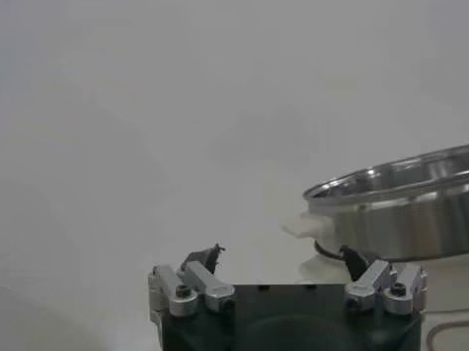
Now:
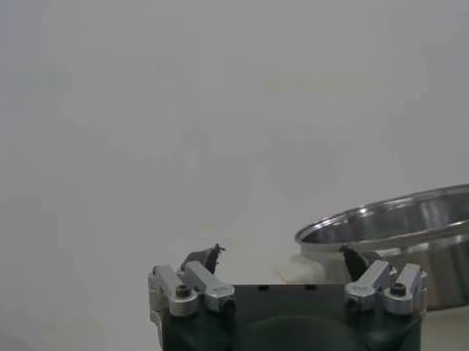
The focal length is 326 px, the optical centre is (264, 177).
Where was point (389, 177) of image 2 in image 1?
[394, 144]
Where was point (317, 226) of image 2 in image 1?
[325, 186]
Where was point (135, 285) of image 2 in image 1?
[143, 250]
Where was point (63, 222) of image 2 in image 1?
[70, 188]
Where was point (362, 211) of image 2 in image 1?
[370, 172]
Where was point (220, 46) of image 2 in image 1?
[223, 8]
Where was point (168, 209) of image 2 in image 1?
[173, 175]
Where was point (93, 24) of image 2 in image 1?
out of view
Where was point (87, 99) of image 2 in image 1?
[88, 63]
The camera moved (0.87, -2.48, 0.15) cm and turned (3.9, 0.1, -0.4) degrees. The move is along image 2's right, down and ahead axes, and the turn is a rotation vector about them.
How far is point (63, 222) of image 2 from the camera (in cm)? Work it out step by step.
Same point in image 1: (70, 188)
Lens distortion: small
Corrected for the turn = (70, 188) rotated by (-3.9, -0.1, 0.4) degrees = (68, 209)
Disparity in y = 209 - 222 = -13 px
Pixels from centre = 209 - 177 = 32 px
Depth = (focal length · move down - pixels from centre · move ahead) / disparity = (326 · (-2.48) - 32 · 0.15) / (-13) = (-808.48 - 4.8) / (-13) = -813.28 / (-13) = 62.6 cm
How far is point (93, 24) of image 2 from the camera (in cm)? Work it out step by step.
Same point in image 1: out of view, so can't triangulate
Depth by eye ≈ 63.6 cm
